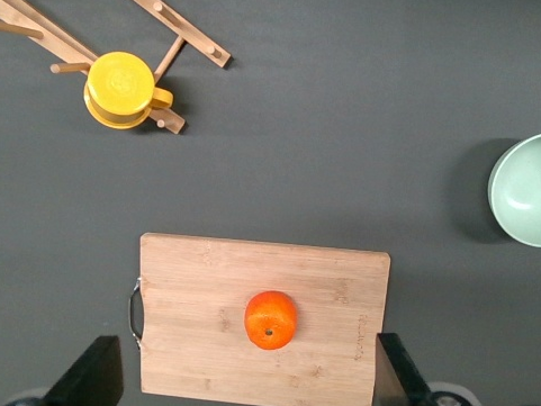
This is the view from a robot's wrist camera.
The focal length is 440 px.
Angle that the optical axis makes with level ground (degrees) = 77
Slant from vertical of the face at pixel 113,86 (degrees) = 63
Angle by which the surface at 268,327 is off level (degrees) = 6
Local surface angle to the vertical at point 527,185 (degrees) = 89
